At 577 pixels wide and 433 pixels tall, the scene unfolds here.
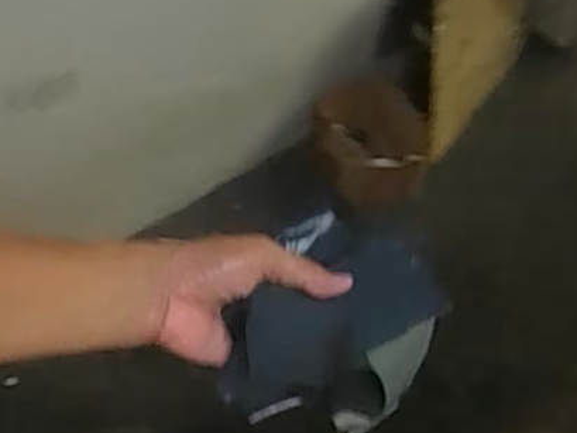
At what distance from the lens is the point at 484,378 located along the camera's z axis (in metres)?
2.429

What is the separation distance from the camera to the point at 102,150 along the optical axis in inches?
82.23

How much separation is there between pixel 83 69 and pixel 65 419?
3.201 ft

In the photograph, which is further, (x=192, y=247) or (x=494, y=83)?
(x=494, y=83)

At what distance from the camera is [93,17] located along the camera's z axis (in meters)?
1.918

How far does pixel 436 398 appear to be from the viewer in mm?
2329

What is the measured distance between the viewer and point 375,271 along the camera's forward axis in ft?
1.844

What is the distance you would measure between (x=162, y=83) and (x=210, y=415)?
92.0 centimetres

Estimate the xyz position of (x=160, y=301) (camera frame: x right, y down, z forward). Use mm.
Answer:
(-80, 53, 506)

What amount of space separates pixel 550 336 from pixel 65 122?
5.085ft

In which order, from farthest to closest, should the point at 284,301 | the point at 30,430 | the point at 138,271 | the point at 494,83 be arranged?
1. the point at 494,83
2. the point at 30,430
3. the point at 284,301
4. the point at 138,271

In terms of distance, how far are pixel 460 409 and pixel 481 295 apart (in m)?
0.426

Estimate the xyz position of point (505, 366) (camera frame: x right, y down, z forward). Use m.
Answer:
(0.622, 0.435, 2.472)

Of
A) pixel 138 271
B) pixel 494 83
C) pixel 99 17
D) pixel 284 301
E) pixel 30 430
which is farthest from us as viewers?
pixel 494 83

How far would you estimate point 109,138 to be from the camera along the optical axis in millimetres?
2083

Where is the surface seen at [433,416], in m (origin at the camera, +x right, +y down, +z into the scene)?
(0.391, 0.546, 2.290)

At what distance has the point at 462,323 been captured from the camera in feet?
8.303

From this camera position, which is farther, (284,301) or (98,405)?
(98,405)

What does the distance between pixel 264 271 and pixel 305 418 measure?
168.4cm

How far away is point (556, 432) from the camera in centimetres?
232.2

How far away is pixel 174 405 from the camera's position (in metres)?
2.263

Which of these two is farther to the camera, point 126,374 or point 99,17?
point 126,374

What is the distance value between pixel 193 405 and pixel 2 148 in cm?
86.9
